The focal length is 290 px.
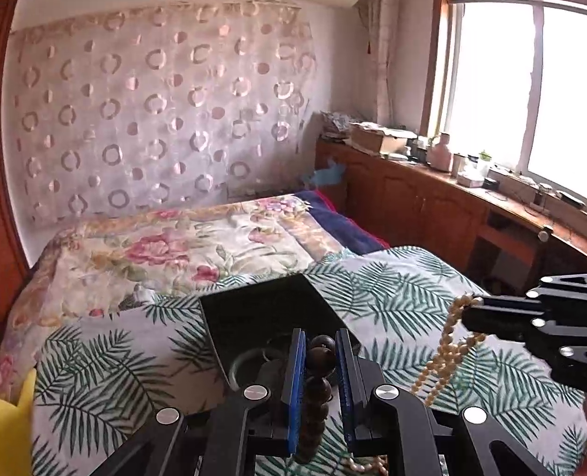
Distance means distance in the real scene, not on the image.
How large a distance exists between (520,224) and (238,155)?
186.8 cm

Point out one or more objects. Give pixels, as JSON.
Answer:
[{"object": "pearl necklace", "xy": [447, 349]}]

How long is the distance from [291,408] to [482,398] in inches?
11.56

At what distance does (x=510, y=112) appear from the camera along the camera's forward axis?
126.8 cm

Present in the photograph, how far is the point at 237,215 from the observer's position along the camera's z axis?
135.9cm

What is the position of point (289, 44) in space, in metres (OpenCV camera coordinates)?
(-0.068, -1.467, 1.808)

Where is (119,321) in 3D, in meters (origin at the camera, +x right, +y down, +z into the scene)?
(-0.237, 0.104, 0.321)

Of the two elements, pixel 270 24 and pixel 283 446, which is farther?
pixel 270 24

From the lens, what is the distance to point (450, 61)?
5.005 feet

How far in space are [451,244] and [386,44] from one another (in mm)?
1598

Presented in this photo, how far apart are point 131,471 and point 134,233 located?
4.294ft

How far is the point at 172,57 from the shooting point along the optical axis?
1.524 metres

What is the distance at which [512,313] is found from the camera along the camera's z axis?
0.125 meters

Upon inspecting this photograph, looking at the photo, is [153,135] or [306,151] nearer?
[153,135]

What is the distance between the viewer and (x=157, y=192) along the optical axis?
1.897 meters

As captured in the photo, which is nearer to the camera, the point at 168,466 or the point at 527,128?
the point at 168,466

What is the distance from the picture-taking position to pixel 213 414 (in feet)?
0.216

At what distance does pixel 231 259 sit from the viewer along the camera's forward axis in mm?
1010
